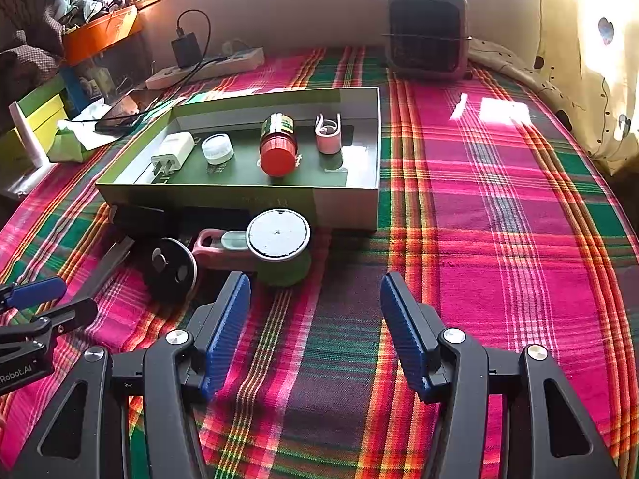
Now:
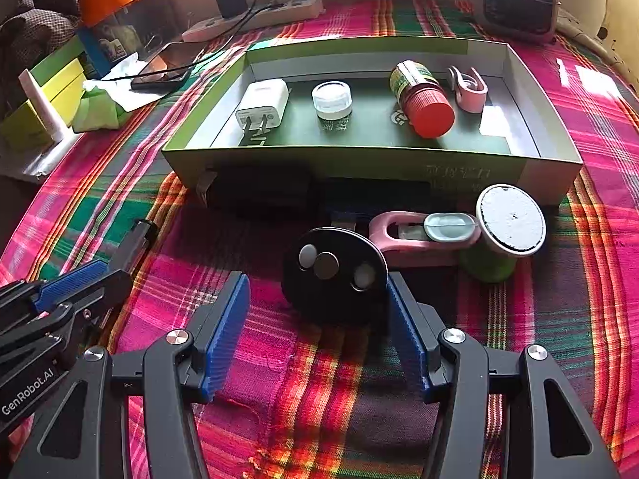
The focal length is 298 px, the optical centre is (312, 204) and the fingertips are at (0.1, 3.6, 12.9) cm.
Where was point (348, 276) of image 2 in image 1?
[175, 272]
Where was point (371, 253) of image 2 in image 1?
[186, 255]
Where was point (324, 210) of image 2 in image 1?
[190, 229]
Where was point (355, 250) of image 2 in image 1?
[179, 254]
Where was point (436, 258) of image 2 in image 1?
[239, 264]
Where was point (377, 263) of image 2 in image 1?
[189, 264]
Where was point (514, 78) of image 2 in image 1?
[379, 119]
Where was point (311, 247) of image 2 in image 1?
[157, 250]
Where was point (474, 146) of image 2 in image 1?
[315, 181]
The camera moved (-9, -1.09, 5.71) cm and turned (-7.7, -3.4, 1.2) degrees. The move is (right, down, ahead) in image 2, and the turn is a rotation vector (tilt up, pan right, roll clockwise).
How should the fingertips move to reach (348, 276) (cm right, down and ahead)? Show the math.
Same point in image 1: (175, 272)
Lens distortion: too large to triangulate
Depth by eye ≈ 11.5 cm
Right of the camera = (x - centre x) × depth / focal length = (348 - 312) × 11.5 / 298 = 1.4 cm
Down from the camera = (y - centre y) × depth / focal length = (276 - 204) × 11.5 / 298 = 2.8 cm
From the fingertips = (right, down, depth) - fingertips = (1.4, 2.8, 11.5) - (0.1, 3.6, 12.9) = (1.3, -0.8, -1.4) cm
Is that point where the fingertips would close? maybe
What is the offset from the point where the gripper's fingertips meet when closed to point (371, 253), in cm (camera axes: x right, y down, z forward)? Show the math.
Same point in image 1: (186, 255)
Lens distortion: too large to triangulate
Depth by eye ≈ 11.5 cm
Right of the camera = (x - centre x) × depth / focal length = (371 - 312) × 11.5 / 298 = 2.3 cm
Down from the camera = (y - centre y) × depth / focal length = (253 - 204) × 11.5 / 298 = 1.9 cm
From the fingertips = (right, down, depth) - fingertips = (2.3, 1.9, 11.5) - (0.1, 3.6, 12.9) = (2.2, -1.7, -1.4) cm
Is that point where the fingertips would close? no
